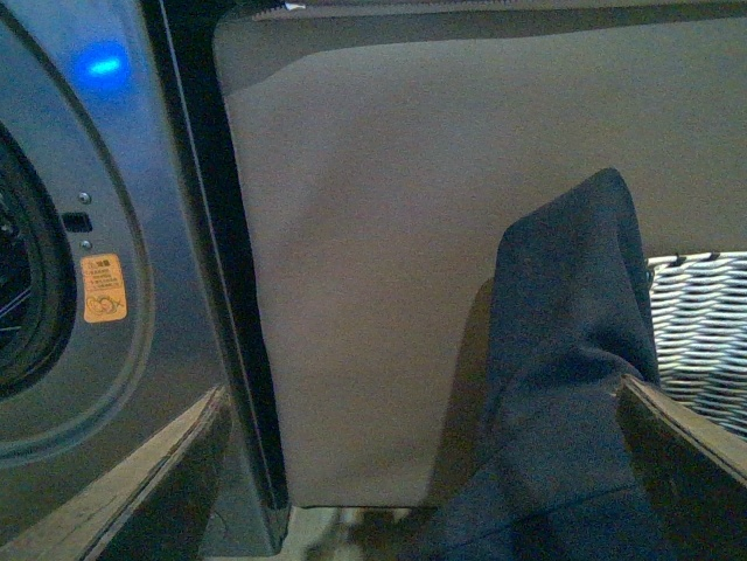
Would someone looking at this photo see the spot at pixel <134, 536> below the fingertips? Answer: yes
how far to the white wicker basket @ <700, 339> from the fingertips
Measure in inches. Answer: 16.2 inches
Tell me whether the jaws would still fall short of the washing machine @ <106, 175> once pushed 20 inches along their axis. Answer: no
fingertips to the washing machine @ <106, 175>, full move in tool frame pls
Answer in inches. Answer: left by 7.9 inches, down by 1.1 inches, forward by 9.9 inches
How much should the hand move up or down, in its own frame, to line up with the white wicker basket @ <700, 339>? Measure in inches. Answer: down by 6.8 inches
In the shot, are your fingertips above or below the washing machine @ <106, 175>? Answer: below
